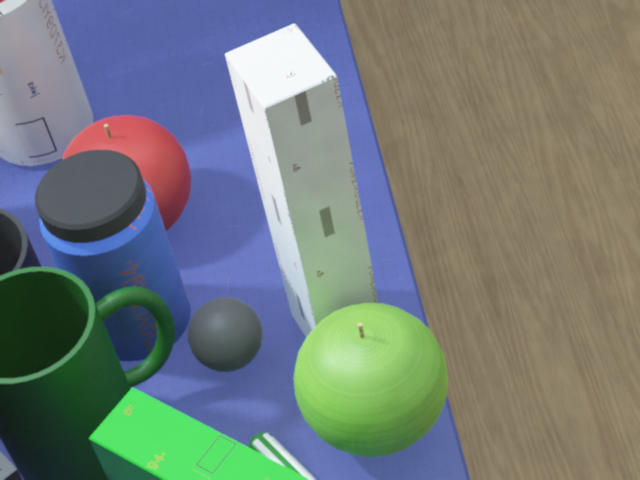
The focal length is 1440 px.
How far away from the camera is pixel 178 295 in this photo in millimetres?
832

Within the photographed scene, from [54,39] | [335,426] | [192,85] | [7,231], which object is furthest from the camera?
[192,85]

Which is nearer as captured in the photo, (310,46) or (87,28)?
(310,46)

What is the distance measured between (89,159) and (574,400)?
110.1 cm

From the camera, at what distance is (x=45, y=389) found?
719 mm

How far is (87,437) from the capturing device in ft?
2.49

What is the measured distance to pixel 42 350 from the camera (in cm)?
80.7

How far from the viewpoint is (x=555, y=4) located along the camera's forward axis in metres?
2.26

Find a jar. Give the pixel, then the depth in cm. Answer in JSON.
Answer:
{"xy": [112, 241], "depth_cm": 76.9}

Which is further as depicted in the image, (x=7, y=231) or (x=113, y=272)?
(x=7, y=231)

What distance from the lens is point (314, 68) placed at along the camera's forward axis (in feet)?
2.24

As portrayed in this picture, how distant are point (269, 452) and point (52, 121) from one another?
0.29m

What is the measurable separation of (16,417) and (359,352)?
179mm

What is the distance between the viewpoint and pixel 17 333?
2.588ft

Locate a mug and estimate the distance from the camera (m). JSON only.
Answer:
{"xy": [73, 386], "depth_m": 0.729}

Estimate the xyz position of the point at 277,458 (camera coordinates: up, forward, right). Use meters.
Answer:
(-0.117, 0.770, -0.023)

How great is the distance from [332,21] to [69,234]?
0.34m

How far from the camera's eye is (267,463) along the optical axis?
2.245 feet

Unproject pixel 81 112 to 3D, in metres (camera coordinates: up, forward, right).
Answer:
(0.085, 0.960, -0.159)
